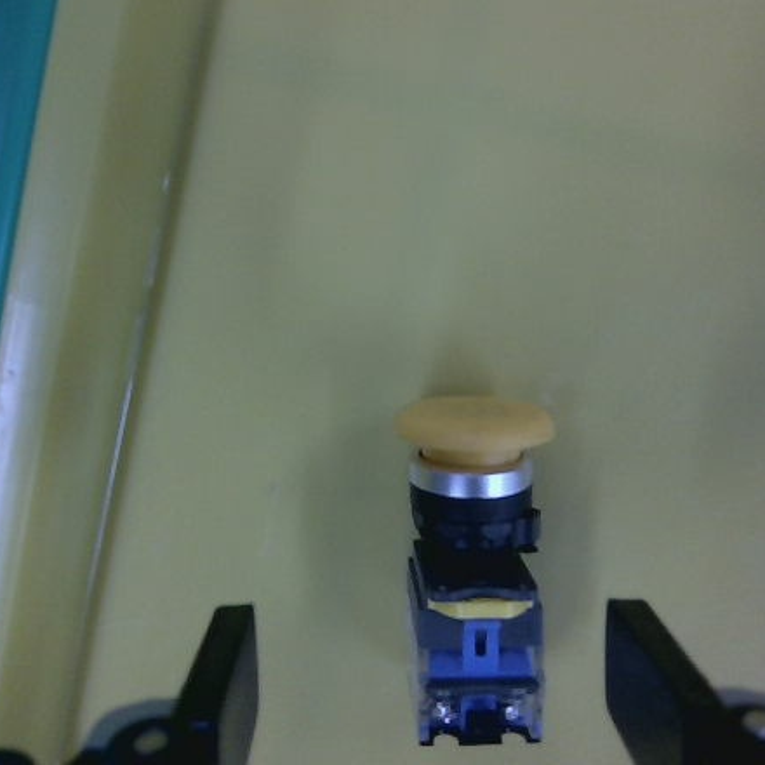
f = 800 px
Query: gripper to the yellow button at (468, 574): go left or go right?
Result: Right
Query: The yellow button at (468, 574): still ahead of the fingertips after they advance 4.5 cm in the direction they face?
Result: No
